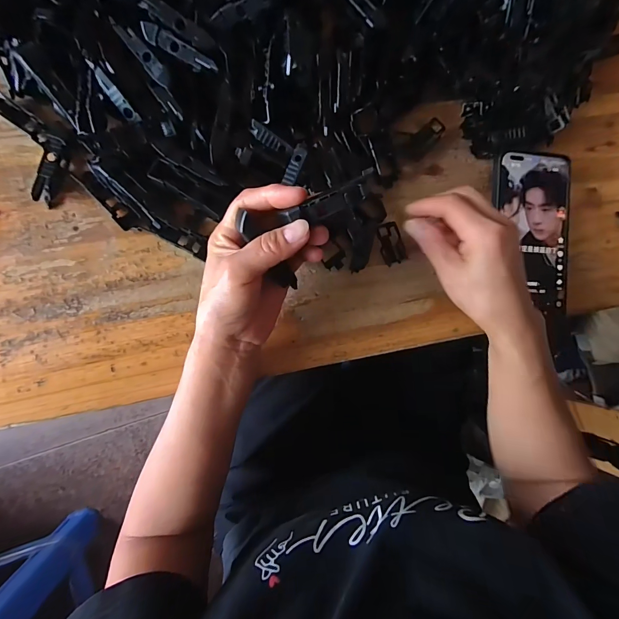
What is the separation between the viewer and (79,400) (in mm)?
278

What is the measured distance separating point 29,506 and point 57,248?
97.8 cm

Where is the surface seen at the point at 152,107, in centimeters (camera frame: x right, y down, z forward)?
(-12.6, -16.3, 27.3)

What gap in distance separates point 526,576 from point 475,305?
0.17 m

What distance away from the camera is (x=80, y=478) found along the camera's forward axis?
0.92m

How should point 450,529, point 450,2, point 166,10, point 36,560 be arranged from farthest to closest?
point 36,560 > point 450,2 > point 166,10 > point 450,529

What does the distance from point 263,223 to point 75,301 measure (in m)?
0.17

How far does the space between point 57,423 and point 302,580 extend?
3.306 feet

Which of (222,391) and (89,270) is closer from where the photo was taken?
(222,391)

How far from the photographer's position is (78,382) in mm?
278

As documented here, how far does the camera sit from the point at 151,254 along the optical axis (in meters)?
0.29

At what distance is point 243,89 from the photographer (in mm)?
282

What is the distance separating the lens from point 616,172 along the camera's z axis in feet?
1.20

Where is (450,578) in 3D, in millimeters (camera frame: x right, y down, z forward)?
(84, 159, 195)

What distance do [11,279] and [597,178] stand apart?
0.57 metres

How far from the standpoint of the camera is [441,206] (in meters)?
0.27

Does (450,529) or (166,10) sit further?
(166,10)

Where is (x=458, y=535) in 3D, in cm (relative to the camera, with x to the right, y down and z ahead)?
(9.8, 14.9, 21.7)

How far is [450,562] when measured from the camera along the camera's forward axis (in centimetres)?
20.3

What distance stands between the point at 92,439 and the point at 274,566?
3.130 ft

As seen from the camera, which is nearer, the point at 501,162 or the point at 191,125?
the point at 191,125

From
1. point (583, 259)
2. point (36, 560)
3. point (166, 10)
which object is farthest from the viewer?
point (36, 560)

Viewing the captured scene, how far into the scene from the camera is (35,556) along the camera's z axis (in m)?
0.76
